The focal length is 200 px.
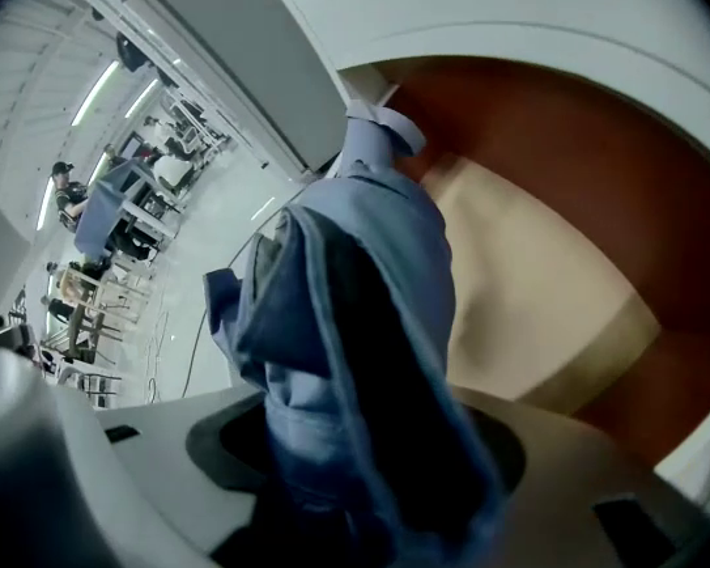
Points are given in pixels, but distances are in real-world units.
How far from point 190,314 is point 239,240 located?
1.115 ft

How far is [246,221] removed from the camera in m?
0.66

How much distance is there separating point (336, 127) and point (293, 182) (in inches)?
9.41

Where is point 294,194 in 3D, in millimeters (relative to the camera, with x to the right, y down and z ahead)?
(-187, -280, 571)

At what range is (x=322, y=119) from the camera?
422 millimetres

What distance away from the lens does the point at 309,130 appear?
1.398 feet

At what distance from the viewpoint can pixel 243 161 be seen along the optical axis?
113.1 cm

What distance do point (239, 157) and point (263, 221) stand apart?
3.970 ft

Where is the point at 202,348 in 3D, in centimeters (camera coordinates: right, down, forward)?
(-46.0, 19.5, 49.1)

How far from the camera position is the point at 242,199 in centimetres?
78.6

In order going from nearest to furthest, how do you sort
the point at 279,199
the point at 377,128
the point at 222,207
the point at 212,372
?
1. the point at 377,128
2. the point at 212,372
3. the point at 279,199
4. the point at 222,207

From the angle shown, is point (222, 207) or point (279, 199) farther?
point (222, 207)

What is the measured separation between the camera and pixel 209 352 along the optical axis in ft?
1.52

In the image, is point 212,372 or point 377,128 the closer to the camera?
point 377,128

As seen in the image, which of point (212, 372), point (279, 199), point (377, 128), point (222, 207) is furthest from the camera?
point (222, 207)

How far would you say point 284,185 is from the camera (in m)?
0.64

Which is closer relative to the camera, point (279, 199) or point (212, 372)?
point (212, 372)

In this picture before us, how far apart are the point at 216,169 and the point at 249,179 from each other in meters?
1.35

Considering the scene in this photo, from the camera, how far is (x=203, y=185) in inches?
64.51

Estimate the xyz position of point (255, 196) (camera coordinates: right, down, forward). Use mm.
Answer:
(-405, -357, 720)

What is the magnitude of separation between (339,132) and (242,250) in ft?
1.50

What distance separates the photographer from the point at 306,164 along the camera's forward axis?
48.5 cm

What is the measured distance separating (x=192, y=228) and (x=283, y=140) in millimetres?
1106
